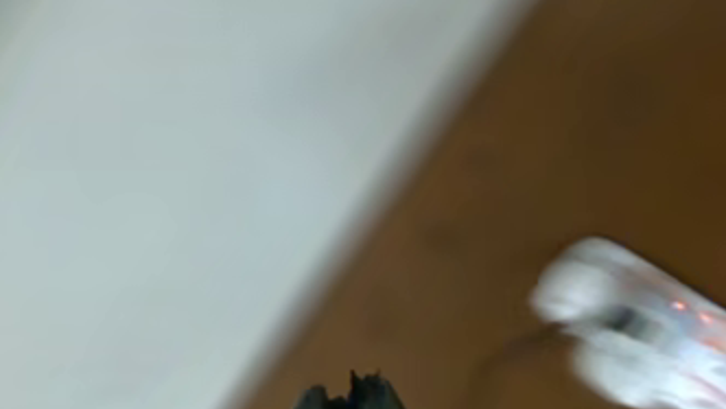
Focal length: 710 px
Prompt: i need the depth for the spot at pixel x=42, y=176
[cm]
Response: 48.1cm

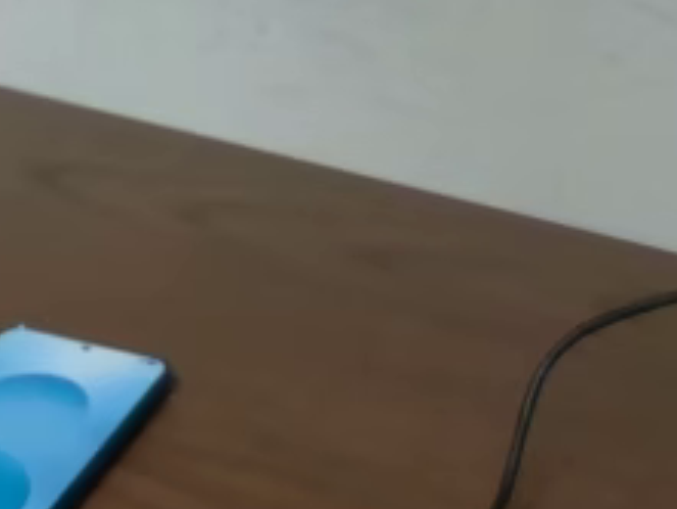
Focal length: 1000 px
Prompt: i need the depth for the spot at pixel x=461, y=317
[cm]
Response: 50.8cm

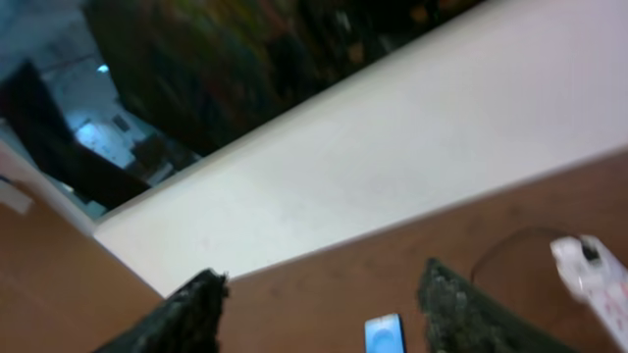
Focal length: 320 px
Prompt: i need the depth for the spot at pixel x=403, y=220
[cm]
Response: 81.5cm

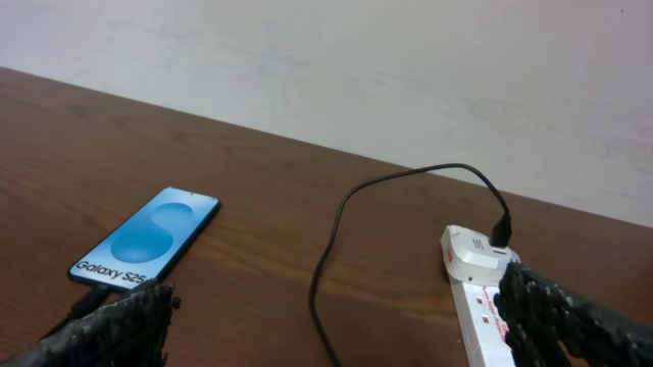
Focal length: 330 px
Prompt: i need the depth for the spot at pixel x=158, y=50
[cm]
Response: 60.9cm

